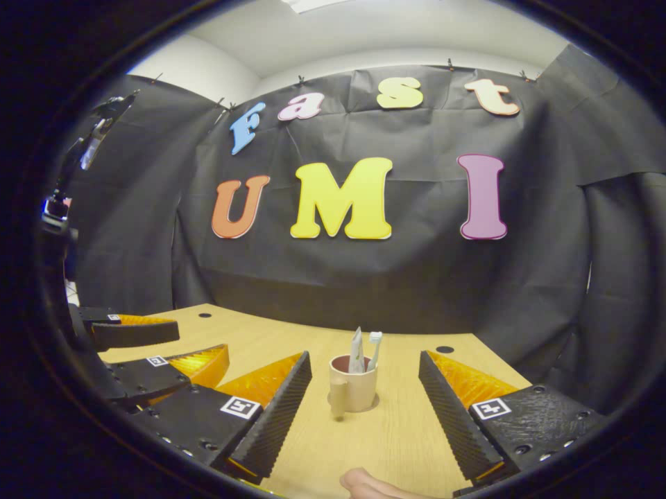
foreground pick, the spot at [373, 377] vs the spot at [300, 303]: spot at [373, 377]
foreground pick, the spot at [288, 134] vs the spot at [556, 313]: spot at [556, 313]
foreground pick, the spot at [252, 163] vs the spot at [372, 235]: spot at [372, 235]
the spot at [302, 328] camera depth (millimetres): 757
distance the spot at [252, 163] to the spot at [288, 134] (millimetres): 234
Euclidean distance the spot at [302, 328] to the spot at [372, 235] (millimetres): 447
